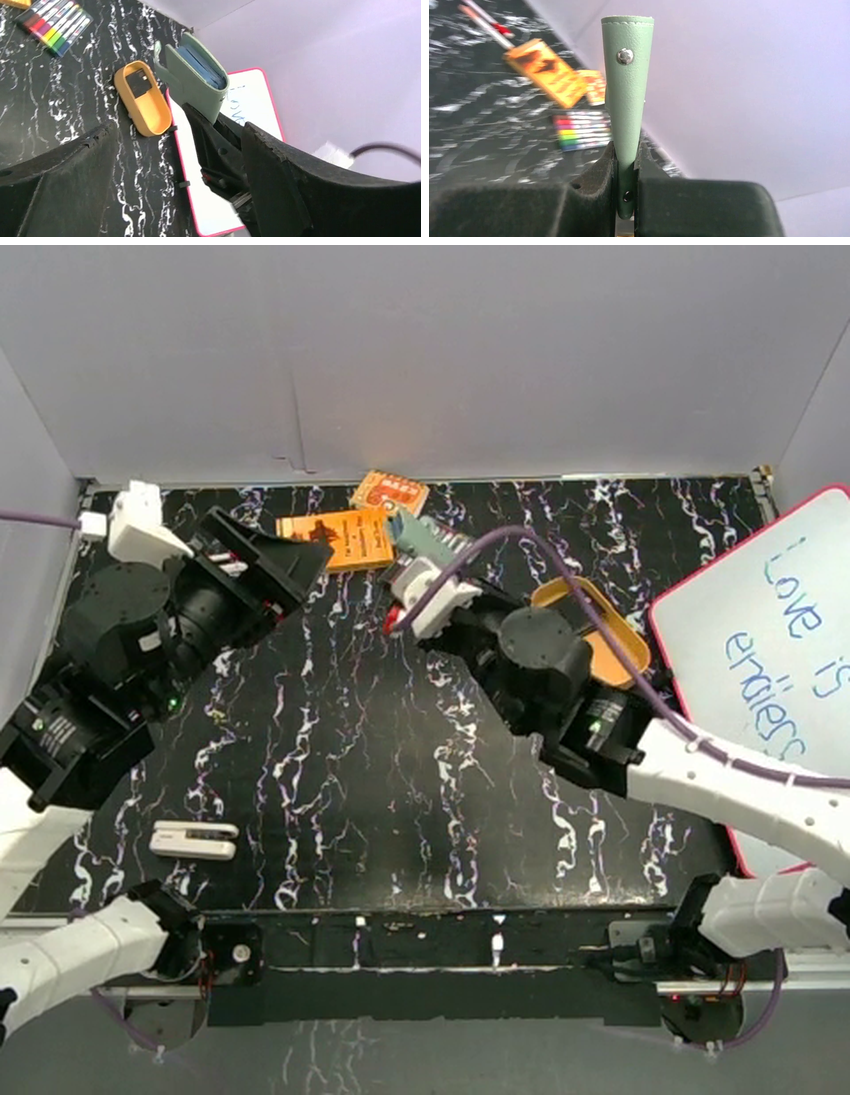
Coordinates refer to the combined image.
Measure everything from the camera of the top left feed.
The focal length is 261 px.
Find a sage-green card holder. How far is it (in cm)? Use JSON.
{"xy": [195, 77], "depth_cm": 25.0}
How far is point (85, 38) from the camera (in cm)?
59.8
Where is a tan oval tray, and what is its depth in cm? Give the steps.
Position in the image: (158, 123)
Opposite edges: (126, 64), (160, 134)
Apparent span = sqrt((160 - 126)^2 + (134 - 64)^2) = 78 px
Real span ≈ 19.6 cm
Distance = focal length * real span / apparent span = 261 * 19.6 / 78 = 65.6 cm
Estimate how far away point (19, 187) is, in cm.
6.2
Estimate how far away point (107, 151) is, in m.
0.132
